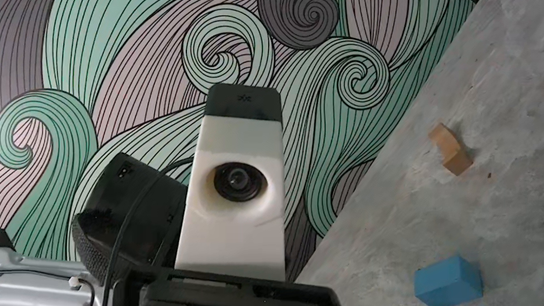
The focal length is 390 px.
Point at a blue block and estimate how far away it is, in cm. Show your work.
Pixel: (448, 283)
Endpoints: (415, 293), (479, 273)
Size in pixels = sqrt((479 - 415)^2 + (293 - 273)^2) = 67 px
True size: about 6.1 cm
Depth = focal length * true size / size in pixels = 390 * 6.1 / 67 = 35.5 cm
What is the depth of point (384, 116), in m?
0.754
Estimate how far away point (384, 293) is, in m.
0.458
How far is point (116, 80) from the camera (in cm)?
70.5
